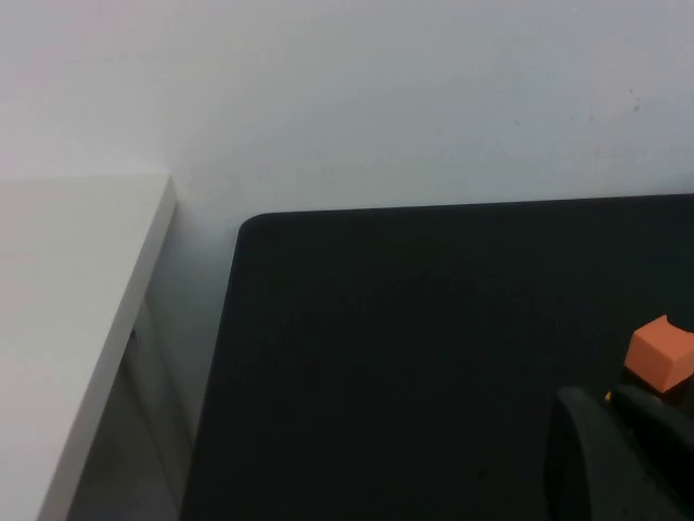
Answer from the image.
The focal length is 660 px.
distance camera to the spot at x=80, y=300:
56 centimeters
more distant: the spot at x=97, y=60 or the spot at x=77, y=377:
The spot at x=97, y=60
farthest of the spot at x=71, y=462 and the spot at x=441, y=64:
The spot at x=441, y=64
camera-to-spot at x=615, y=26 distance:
62 centimeters
